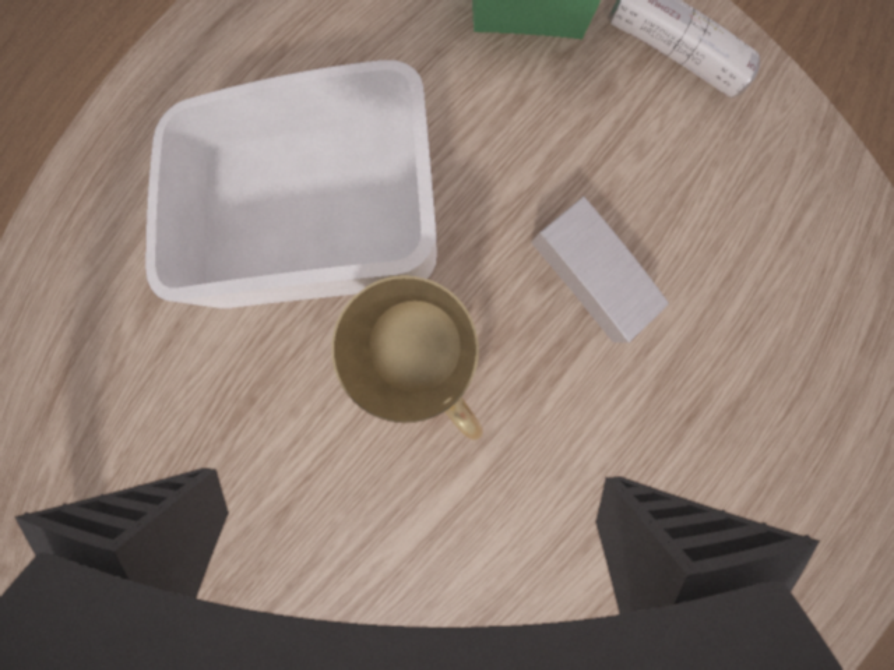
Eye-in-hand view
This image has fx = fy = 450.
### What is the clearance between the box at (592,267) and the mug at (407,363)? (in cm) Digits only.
7.7

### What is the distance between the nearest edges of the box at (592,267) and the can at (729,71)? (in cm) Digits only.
17.4

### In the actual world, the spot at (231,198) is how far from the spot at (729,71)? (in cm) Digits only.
41.9

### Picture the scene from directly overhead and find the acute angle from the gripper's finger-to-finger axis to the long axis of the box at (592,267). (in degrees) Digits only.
49

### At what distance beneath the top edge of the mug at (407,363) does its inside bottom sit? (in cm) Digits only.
8.9

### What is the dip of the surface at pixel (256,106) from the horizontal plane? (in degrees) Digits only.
90

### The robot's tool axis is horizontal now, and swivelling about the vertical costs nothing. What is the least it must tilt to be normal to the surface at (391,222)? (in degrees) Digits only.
90

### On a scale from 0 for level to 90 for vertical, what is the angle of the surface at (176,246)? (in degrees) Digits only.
90

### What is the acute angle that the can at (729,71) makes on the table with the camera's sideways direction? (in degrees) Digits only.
27

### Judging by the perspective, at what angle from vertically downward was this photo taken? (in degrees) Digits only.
1

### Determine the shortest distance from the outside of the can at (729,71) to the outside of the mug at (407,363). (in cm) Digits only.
28.3

